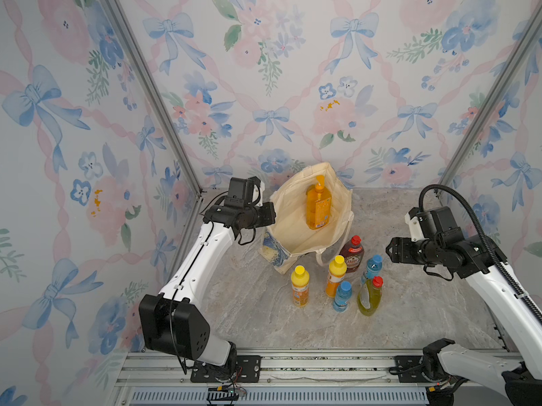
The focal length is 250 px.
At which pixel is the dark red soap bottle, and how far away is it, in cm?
(352, 252), 85.5 cm
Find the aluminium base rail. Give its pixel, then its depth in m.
(290, 377), 0.748 m
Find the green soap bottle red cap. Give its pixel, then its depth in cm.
(369, 297), 78.4 cm
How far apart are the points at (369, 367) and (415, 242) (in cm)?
43.0
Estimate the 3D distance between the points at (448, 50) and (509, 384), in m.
0.911
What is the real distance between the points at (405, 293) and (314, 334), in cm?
36.0
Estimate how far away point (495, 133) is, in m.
0.918
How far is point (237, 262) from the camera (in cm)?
99.1
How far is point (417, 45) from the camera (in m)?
0.803
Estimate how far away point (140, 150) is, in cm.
84.2
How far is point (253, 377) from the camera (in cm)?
74.4
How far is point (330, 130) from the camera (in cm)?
104.2
